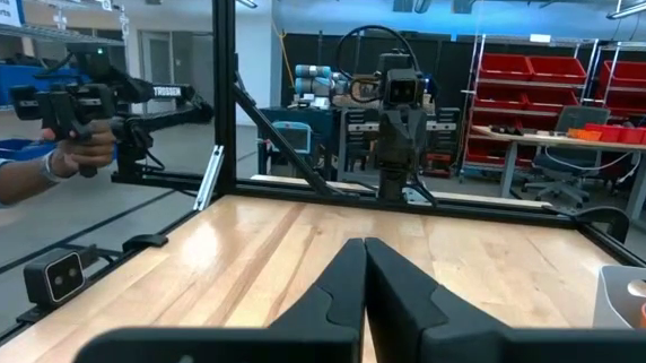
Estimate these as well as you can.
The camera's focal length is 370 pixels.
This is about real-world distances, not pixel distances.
Query: What is the distance between the spot at pixel (218, 118) and the spot at pixel (507, 105), measured point to point?
Result: About 3.567 meters
Query: What is the distance between the spot at pixel (86, 92) and the spot at pixel (485, 234), measured point to point?
Result: About 0.706 meters
Query: What is the distance between the spot at pixel (10, 62) and the spot at pixel (120, 311), measured point to point?
Result: About 3.562 meters
Query: Depth reading at the spot at pixel (485, 234)?
Result: About 0.654 meters
